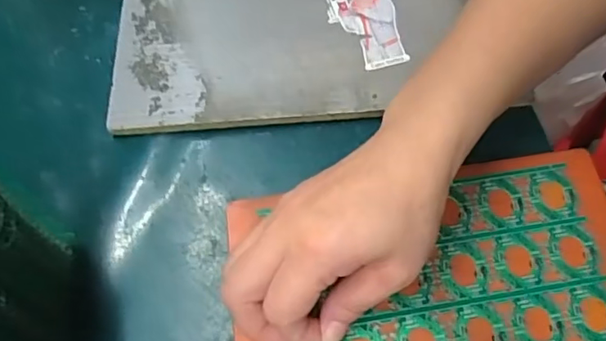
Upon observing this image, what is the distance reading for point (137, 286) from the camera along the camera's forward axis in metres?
0.337

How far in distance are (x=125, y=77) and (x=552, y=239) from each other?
312 millimetres

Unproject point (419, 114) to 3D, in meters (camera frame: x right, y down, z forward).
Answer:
(0.061, -0.029, 0.274)

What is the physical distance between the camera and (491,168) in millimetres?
335

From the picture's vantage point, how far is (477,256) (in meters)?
0.307

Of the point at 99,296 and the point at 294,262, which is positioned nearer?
the point at 294,262

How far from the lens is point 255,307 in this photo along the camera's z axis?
26.7 cm

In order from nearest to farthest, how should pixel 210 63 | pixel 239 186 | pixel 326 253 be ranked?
pixel 326 253, pixel 239 186, pixel 210 63

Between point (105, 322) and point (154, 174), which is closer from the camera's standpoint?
point (105, 322)

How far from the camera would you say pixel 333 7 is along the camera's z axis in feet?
1.388

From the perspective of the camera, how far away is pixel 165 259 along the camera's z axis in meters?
0.345

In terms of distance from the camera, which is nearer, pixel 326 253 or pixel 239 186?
pixel 326 253

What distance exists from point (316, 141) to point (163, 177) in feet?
0.344

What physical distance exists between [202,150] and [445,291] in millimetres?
191

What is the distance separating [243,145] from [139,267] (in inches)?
4.17

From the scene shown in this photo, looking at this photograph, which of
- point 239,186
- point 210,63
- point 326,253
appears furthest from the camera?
point 210,63

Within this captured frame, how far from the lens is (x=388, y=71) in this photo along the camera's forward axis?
0.391 meters

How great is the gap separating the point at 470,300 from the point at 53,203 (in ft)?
0.892

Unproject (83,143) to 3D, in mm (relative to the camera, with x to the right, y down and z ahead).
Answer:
(-148, -17, 393)

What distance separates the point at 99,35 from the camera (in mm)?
440

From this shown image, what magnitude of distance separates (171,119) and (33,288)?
14.0 centimetres

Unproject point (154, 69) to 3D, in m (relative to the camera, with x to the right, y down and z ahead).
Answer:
(-0.103, -0.071, 0.408)

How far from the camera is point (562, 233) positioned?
1.004ft
